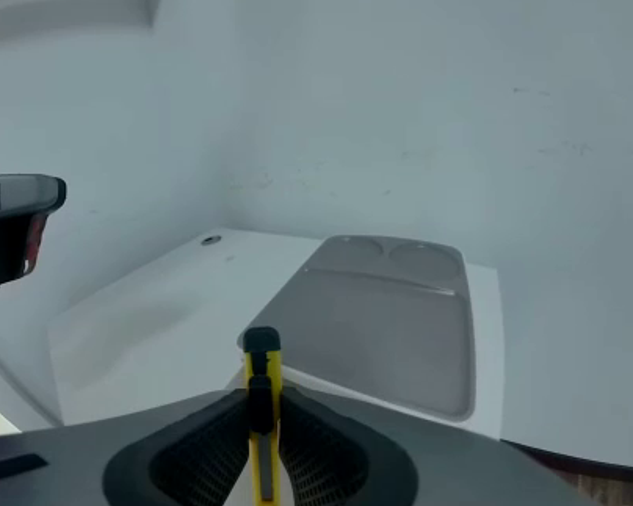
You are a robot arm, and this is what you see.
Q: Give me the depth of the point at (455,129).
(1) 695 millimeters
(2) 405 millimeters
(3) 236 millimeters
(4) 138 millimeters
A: (2) 405 millimeters
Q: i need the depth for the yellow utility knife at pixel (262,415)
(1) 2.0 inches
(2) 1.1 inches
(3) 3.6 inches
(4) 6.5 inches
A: (3) 3.6 inches
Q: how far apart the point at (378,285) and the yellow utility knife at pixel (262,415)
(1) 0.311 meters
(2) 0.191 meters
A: (2) 0.191 meters
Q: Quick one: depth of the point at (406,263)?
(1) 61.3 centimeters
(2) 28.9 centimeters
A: (2) 28.9 centimeters
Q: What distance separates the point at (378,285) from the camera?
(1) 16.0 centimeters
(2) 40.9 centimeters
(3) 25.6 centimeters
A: (3) 25.6 centimeters
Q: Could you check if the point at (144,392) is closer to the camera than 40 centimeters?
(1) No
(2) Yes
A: (2) Yes
